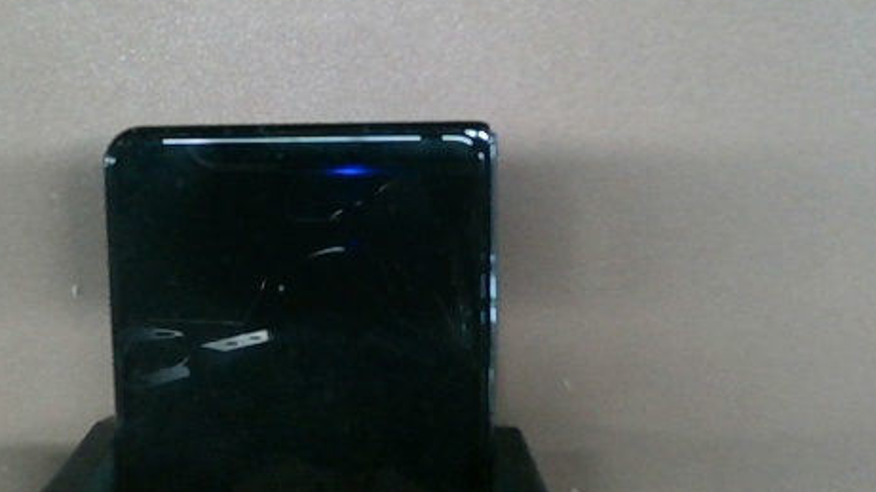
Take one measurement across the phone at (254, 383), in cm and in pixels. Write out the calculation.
Physical span ≈ 6.8 cm
Opposite edges: (116, 386), (491, 379)
Apparent span = √((491 - 116)² + (386 - 379)²) = 375 px
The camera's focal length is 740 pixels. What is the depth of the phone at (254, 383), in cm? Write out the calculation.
Depth = focal length · physical span / apparent span = 740 · 6.8 / 375 = 13.4 cm
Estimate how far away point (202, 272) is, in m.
0.131
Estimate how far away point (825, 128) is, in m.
0.145
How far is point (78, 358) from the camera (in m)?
0.148
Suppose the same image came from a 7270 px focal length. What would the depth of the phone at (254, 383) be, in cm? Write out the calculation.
Depth = focal length · physical span / apparent span = 7270 · 6.8 / 375 = 131.8 cm
